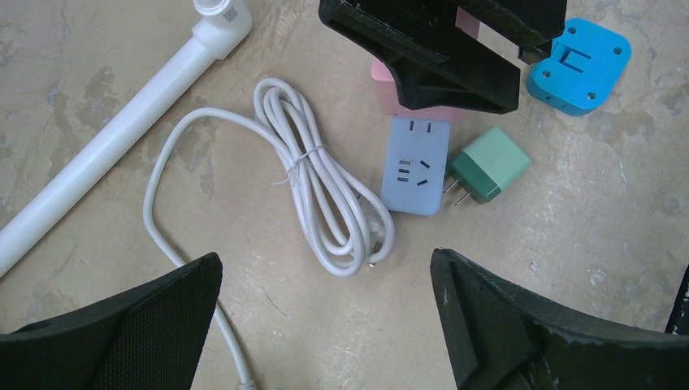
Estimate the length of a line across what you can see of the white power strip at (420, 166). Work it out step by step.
Actual size ≈ 4.3 cm
Endpoints: (385, 162), (444, 169)
Size in pixels = √((444 − 385)² + (169 − 162)²) = 59 px
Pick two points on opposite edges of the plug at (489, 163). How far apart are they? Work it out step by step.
Actual size ≈ 4.8 cm
Endpoints: (464, 189), (512, 140)
Size in pixels = √((512 − 464)² + (189 − 140)²) = 69 px
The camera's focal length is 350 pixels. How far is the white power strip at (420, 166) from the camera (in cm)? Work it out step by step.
Distance = focal length × actual size / size in pixels = 350 × 4.3 / 59 = 25.5 cm
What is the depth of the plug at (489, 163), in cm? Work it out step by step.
Distance = focal length × actual size / size in pixels = 350 × 4.8 / 69 = 24.3 cm
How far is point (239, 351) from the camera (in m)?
0.28
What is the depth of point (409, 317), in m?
0.27
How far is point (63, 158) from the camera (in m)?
0.33
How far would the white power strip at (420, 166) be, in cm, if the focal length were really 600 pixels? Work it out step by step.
Distance = focal length × actual size / size in pixels = 600 × 4.3 / 59 = 43.7 cm
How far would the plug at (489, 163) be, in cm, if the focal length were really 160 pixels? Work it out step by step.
Distance = focal length × actual size / size in pixels = 160 × 4.8 / 69 = 11.1 cm
